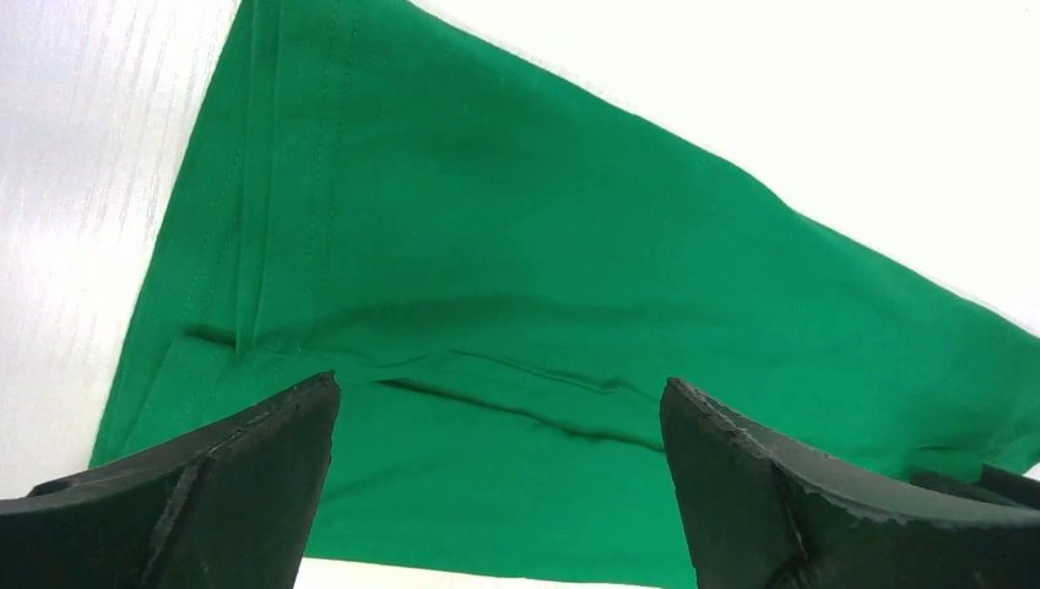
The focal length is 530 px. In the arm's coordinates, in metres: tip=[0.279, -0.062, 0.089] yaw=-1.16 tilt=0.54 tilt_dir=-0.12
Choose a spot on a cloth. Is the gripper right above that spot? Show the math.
Cloth: at (445, 233)
Going straight down, the gripper lands at: (452, 292)
Error right in the image ≈ -0.002 m
Error up in the image ≈ 0.025 m
Image right, in the arm's axes = (cos(yaw), sin(yaw)) = (cos(-1.16), sin(-1.16)) = (0.399, -0.917)
Image up, in the arm's axes = (-sin(yaw), cos(yaw)) = (0.917, 0.399)
Move = error right × image right + error up × image up = -0.002 × (0.399, -0.917) + 0.025 × (0.917, 0.399) = (0.022, 0.012) m
Target = tip + move = (0.279, -0.062) + (0.022, 0.012) = (0.301, -0.050) m
Length of the move = √(0.022² + 0.012²) = 0.025 m
Lined up (within 0.02 m)? 0.025 ≥ 0.02, so no
